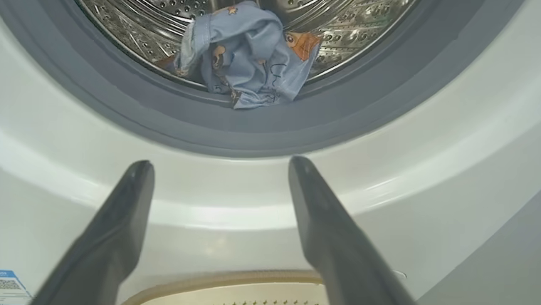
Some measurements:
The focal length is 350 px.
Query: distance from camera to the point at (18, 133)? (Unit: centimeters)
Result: 22.1 cm
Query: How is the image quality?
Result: The photo is fairly well lit but a little soft, with the gripper fingers looking blurry.
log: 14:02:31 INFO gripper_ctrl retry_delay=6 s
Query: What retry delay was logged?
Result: The logged retry delay was 6 s.
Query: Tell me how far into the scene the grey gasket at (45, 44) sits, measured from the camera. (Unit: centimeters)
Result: 18.2 cm
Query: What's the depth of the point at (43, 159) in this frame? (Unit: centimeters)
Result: 24.0 cm
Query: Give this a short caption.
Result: Gripper facing a patterned cloth in a laundry machine
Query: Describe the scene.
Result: A view into the open door of a white front-loading washer or dryer, with a metal drum and a grey rim. A crumpled blue-grey cloth with orange-brown patterns lies at the drum's opening. Two dark gripper fingers reach in from below, and part of a light-coloured basket or similar holed item shows at the bottom edge.
